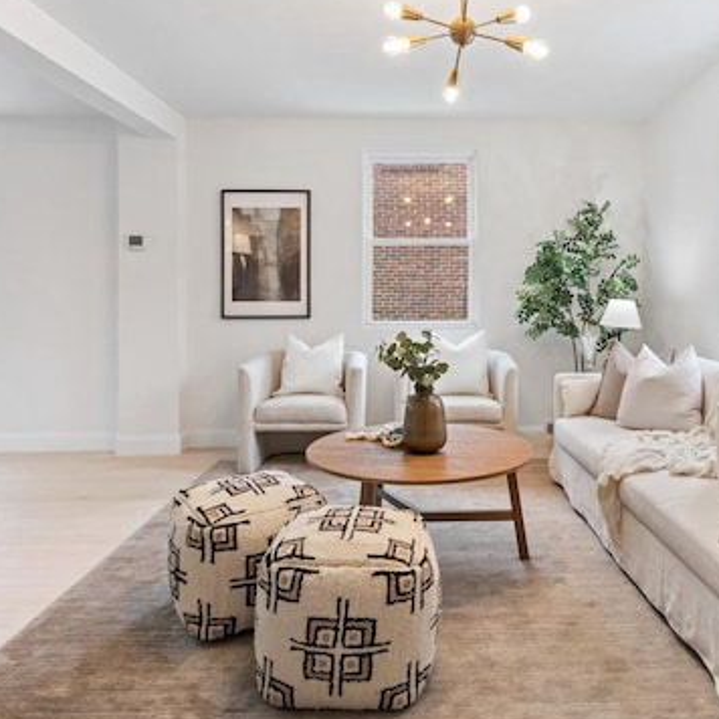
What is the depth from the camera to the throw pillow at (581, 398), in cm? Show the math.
Opposite edges: (579, 375), (579, 416)
Physical size parallel to the image plane ≈ 25.0 cm
Size in the image = 416 − 375 = 41 px
Focal length ≈ 640 px
Distance = focal length × physical size / size in the image = 640 × 25.0 / 41 = 390.2 cm
